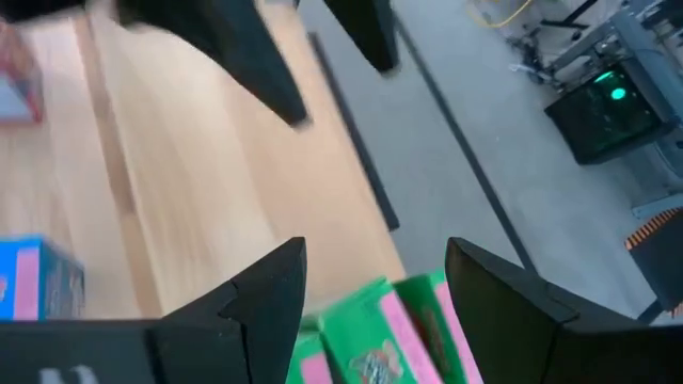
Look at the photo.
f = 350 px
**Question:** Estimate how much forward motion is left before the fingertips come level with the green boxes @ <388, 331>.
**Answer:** 35 mm

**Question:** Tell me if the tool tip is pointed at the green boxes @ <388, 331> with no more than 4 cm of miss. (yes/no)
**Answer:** No

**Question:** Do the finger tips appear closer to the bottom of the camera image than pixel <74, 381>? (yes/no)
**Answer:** No

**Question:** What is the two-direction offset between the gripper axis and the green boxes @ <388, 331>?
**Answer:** Right: 10 mm and down: 63 mm

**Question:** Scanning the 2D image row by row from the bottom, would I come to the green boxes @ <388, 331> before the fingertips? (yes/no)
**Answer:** Yes

